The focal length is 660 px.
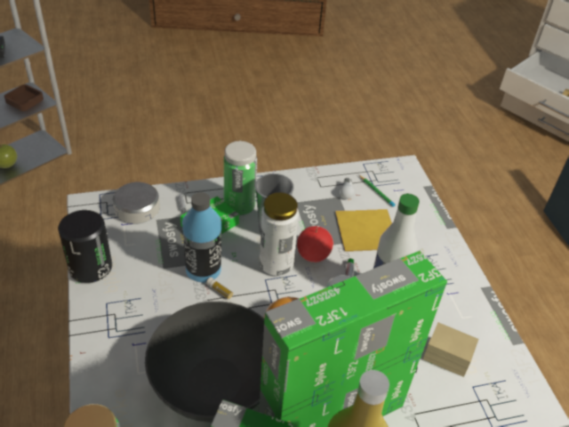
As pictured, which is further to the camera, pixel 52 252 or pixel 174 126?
pixel 174 126

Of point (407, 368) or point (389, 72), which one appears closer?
point (407, 368)

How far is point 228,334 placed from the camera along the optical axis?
41.08 inches

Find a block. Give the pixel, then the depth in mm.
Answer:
[451, 349], 1024 mm

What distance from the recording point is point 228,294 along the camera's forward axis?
1.114m

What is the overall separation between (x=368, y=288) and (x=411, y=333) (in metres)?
0.108

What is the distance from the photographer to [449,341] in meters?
1.035

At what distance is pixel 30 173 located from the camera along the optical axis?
2234 mm

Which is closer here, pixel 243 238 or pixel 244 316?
pixel 244 316

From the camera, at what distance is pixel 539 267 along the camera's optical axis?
2.059m

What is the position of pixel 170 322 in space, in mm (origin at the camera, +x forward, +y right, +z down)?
(1005, -173, 165)

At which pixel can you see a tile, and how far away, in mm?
(362, 228), 1256 mm

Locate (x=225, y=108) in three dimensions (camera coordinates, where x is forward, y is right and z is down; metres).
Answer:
(2.557, -0.228, -0.402)

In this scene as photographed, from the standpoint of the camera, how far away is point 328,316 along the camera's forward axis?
2.438ft

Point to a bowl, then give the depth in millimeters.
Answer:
(206, 358), 1032 millimeters

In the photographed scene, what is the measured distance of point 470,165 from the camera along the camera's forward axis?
94.43 inches

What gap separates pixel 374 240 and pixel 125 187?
0.479 meters

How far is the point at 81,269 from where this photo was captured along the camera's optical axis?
110.1 cm

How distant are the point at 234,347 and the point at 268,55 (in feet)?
6.615

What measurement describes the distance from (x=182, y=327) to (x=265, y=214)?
22.2 cm

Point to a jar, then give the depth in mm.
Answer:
(278, 233), 1084 mm
